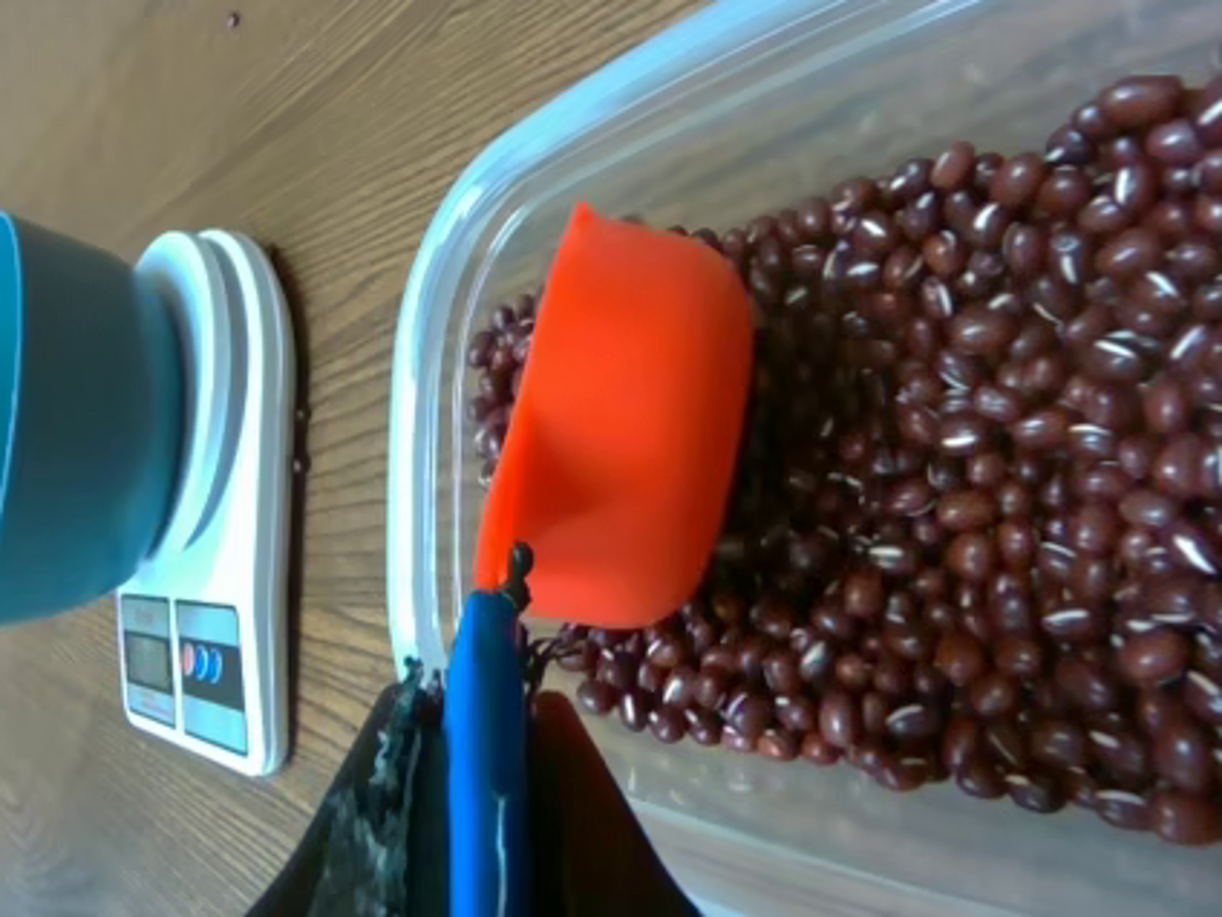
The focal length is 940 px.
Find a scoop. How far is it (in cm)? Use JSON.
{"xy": [618, 454], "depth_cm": 12.3}
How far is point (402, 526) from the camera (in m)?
0.170
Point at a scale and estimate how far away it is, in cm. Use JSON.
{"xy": [203, 601], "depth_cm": 37.3}
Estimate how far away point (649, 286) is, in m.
0.129
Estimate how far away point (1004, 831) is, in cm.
12.8
